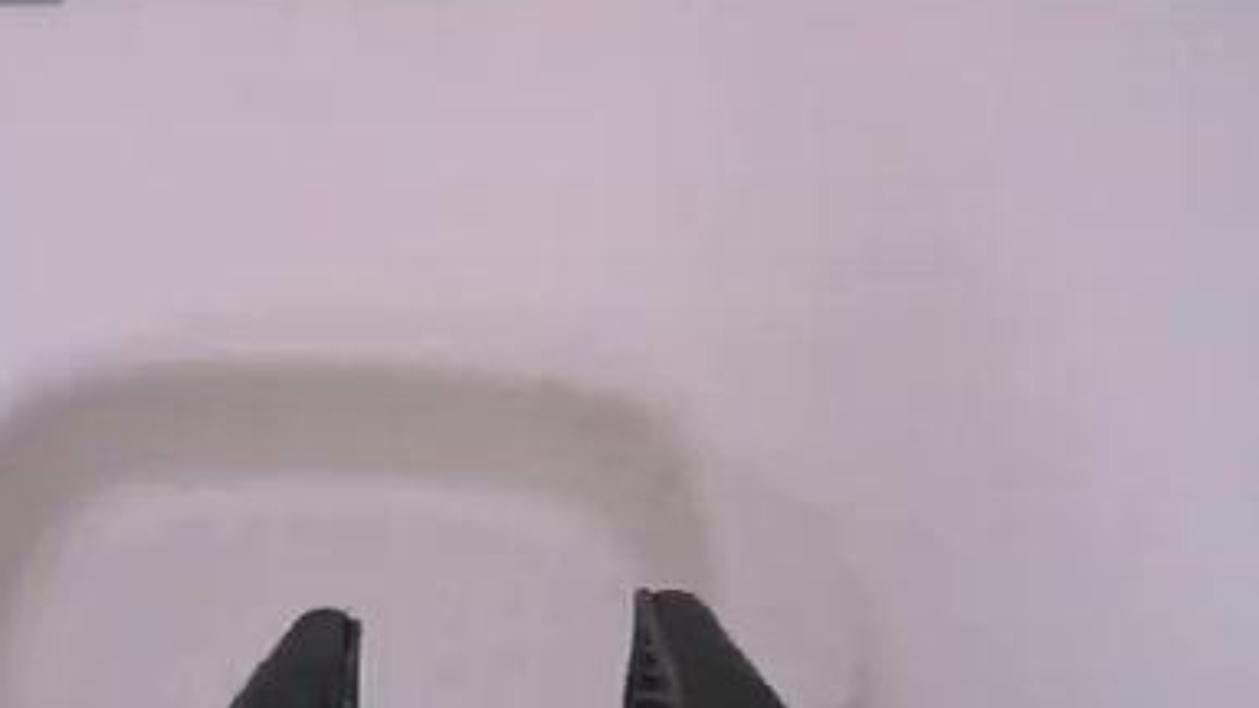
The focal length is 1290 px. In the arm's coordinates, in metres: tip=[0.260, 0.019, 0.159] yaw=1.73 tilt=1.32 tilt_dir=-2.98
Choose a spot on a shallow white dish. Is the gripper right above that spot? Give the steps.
Shallow white dish: at (306, 545)
Going straight down, the gripper lands: below the image
Offset right in the image ≈ -0.053 m
Offset up in the image ≈ 0.147 m
Image right, in the arm's axes = (cos(yaw), sin(yaw)) = (cos(1.73), sin(1.73)) = (-0.159, 0.987)
Image up, in the arm's axes = (-sin(yaw), cos(yaw)) = (-0.987, -0.159)
Move = offset right * image right + offset up * image up = -0.053 * (-0.159, 0.987) + 0.147 * (-0.987, -0.159) = (-0.137, -0.076) m
Goal = tip + move = (0.260, 0.019) + (-0.137, -0.076) = (0.123, -0.057) m
Distance to move = sqrt((-0.137)^2 + (-0.076)^2) = 0.157 m
Lined up (within 0.02 m)? 0.157 >= 0.02, so no
